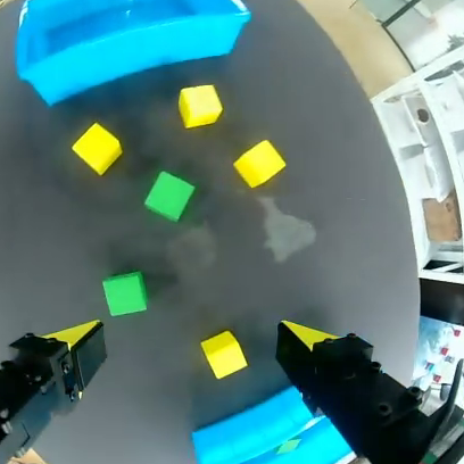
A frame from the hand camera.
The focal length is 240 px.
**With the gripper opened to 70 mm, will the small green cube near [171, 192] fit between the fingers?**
Yes.

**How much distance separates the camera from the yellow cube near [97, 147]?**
The depth is 17.6 cm.

